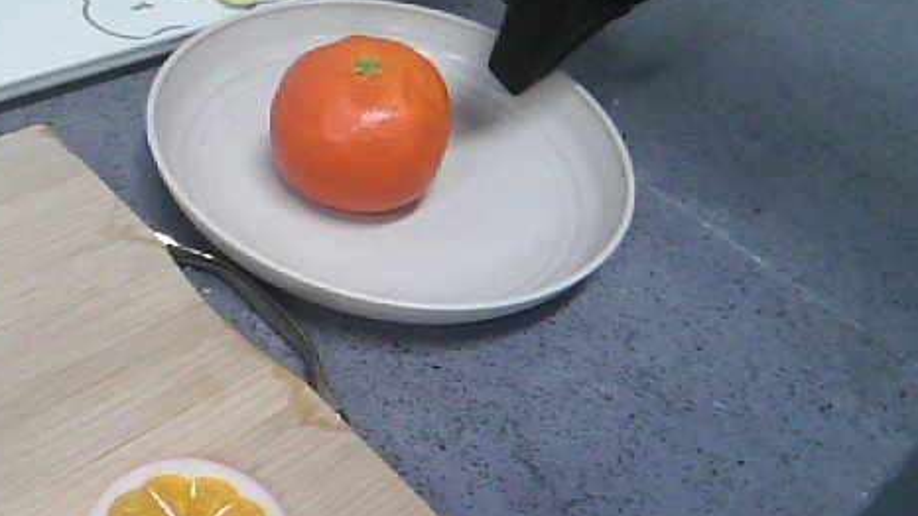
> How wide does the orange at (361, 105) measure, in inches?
2.9in
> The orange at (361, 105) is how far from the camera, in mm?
366mm
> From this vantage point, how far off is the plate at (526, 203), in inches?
16.4in
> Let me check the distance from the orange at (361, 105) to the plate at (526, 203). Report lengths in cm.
9.3cm
